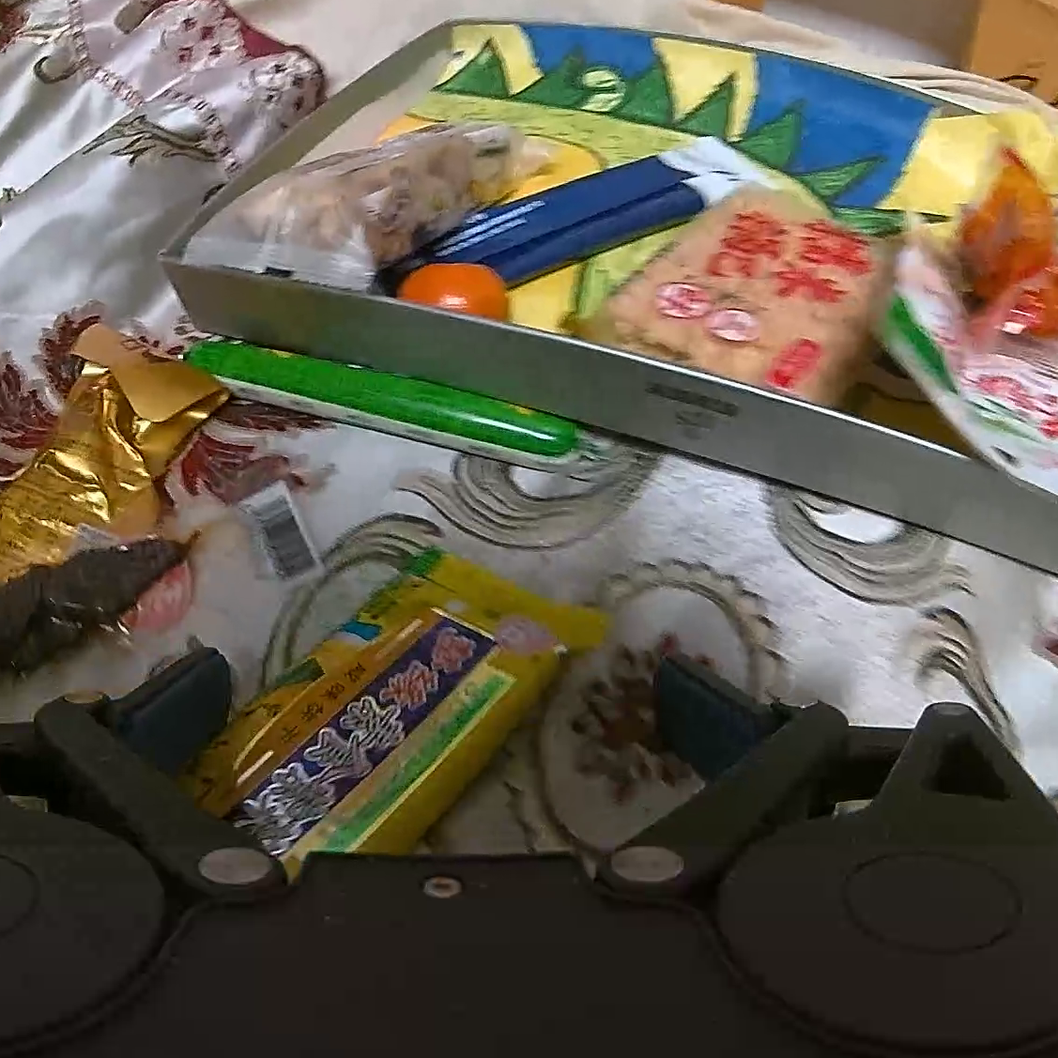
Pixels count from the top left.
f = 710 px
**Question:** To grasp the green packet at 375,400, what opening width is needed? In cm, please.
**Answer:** That'd be about 1.8 cm.

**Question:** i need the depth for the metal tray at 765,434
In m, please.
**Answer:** 0.165 m.

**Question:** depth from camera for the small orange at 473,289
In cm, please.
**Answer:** 19.5 cm from the camera.

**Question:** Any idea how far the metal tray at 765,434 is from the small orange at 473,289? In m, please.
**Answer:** About 0.090 m, straight-line.

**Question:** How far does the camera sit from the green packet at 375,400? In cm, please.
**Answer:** Somewhere near 21.2 cm.

